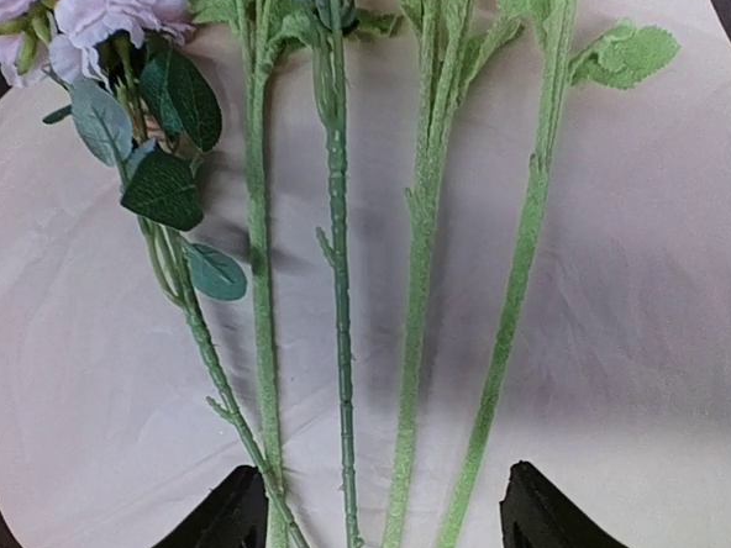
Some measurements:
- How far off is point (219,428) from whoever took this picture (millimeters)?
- Approximately 170 mm
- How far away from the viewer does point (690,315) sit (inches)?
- Approximately 6.1 in
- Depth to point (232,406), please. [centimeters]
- Approximately 16.7 cm
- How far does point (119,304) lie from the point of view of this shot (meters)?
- Approximately 0.180 m
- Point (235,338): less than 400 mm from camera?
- Yep
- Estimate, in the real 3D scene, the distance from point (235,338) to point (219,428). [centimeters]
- Approximately 4.2 cm
